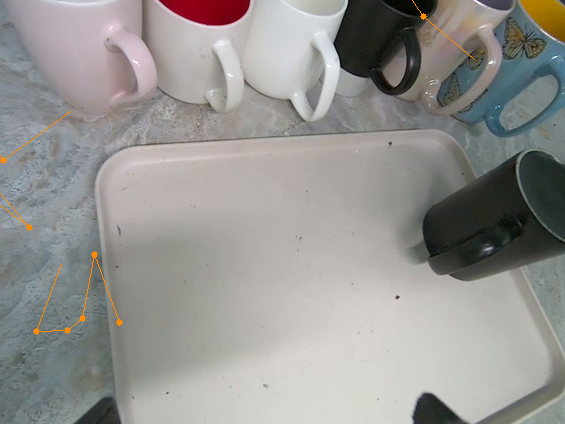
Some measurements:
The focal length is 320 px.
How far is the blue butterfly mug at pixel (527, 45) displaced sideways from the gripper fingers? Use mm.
263 mm right
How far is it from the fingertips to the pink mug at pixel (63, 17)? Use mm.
216 mm
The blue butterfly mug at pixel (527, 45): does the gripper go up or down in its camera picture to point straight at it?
up
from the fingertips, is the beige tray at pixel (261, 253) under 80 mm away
no
